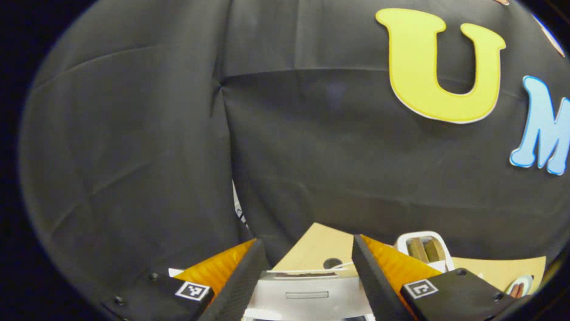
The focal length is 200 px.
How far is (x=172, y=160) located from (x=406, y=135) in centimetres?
73.1

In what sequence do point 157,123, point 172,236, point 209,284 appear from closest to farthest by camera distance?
point 209,284 → point 157,123 → point 172,236

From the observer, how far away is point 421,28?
27.9 cm

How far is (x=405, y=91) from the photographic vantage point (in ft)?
1.250

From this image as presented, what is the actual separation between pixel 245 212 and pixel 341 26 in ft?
3.092

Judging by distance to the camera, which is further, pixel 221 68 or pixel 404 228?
pixel 221 68

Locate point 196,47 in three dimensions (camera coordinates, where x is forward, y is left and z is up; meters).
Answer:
(0.537, 0.334, 0.454)

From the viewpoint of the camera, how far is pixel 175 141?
58.9cm

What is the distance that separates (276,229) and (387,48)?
906 mm

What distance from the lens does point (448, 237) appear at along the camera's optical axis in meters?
0.465

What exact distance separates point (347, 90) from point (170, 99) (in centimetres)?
55.6

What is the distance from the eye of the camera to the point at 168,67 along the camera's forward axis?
48.8cm

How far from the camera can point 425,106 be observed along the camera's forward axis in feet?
1.209

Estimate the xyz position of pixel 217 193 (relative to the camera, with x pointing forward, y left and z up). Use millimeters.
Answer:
(777, 288, -159)

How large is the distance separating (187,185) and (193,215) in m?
0.146

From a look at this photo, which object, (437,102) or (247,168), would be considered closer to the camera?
(437,102)

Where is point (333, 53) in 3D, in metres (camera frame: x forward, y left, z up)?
(0.443, -0.125, 0.331)

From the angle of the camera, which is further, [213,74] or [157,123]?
[213,74]

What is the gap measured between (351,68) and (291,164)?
0.391 m

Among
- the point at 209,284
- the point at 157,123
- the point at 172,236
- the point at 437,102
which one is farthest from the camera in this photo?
the point at 172,236

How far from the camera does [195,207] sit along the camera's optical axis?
0.699 meters

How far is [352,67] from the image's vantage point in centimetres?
43.5

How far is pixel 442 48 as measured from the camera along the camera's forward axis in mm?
281
